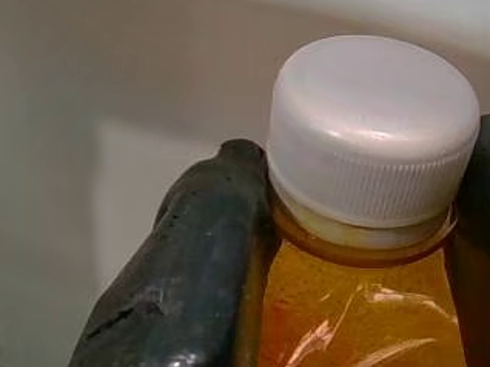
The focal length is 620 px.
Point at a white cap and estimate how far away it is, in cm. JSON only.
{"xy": [376, 117], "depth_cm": 7.5}
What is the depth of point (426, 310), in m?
0.09
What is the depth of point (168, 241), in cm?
6.7
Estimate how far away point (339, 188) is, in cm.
7.5
